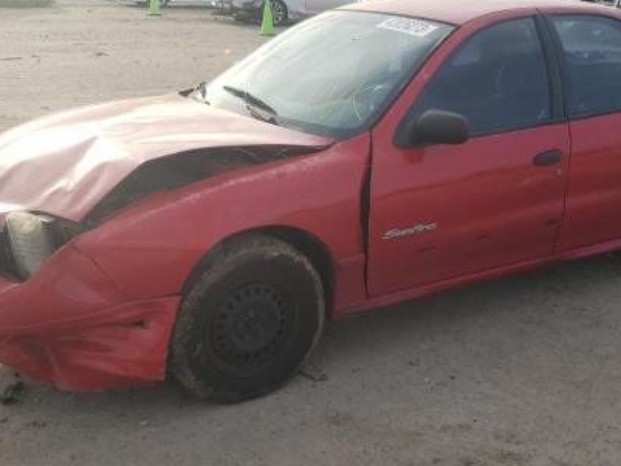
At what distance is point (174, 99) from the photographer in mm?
4556

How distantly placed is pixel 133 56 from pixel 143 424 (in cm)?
1165

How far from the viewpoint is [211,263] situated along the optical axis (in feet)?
10.8

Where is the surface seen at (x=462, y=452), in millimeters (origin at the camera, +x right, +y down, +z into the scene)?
(600, 869, 3191)

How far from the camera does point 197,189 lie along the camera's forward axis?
326 centimetres

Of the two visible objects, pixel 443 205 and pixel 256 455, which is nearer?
pixel 256 455

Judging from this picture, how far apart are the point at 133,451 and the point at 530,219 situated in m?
2.25

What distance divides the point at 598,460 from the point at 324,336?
152 cm

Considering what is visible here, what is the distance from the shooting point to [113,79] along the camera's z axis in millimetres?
11676

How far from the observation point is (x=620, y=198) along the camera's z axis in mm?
4528

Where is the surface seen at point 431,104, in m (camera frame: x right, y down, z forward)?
(0.56, -0.59, 3.81)

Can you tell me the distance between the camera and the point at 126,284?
122 inches

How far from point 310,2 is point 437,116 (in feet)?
61.6

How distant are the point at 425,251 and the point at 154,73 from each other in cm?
930

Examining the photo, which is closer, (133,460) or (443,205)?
(133,460)

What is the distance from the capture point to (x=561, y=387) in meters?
3.70

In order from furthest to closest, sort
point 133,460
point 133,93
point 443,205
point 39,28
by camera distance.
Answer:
point 39,28 → point 133,93 → point 443,205 → point 133,460

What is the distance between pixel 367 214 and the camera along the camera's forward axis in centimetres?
359

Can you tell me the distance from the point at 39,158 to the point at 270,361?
132cm

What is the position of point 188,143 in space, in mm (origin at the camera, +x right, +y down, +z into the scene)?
(-502, -369, 3432)

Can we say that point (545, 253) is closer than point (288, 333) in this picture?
No

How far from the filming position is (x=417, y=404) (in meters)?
3.54

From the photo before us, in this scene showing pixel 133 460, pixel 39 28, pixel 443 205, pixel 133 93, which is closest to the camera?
pixel 133 460
